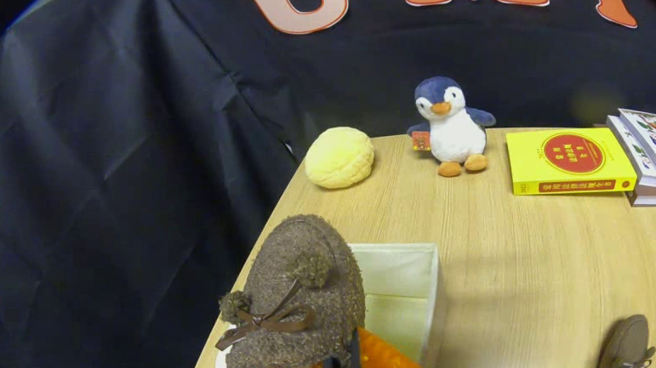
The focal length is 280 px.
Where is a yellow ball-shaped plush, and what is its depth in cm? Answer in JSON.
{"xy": [341, 152], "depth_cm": 57.9}
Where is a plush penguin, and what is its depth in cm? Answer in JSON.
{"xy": [454, 124], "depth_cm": 49.0}
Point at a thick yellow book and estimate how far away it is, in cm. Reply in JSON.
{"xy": [572, 161], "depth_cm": 38.1}
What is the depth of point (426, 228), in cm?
48.6
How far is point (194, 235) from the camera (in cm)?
81.2
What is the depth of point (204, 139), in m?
0.828
